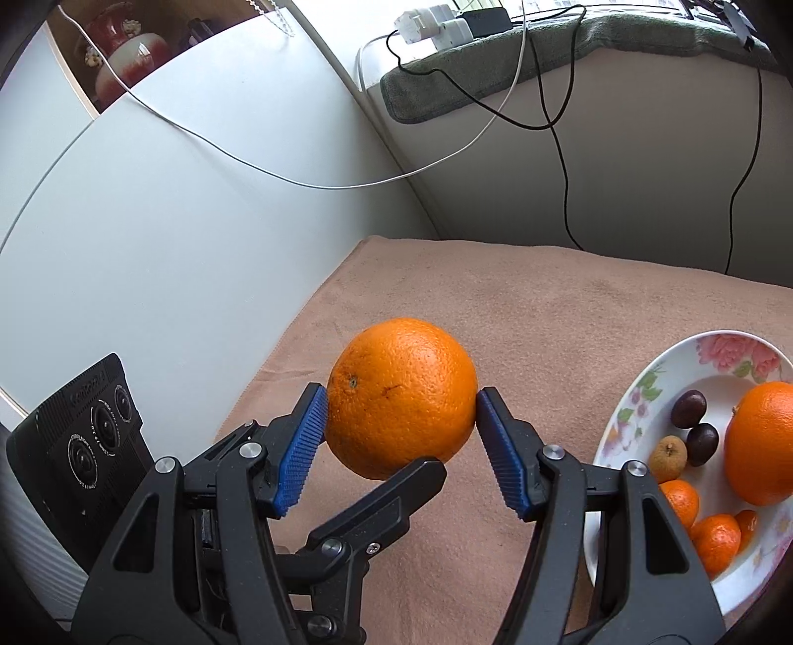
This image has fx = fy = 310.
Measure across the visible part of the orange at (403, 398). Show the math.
Physical size ≈ 5.5 cm
Edges: (328, 395), (475, 402)
Size in the image = √((475 - 328)² + (402 - 395)²) = 147 px
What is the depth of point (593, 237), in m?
0.344
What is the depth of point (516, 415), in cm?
18.5
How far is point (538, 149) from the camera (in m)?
0.298
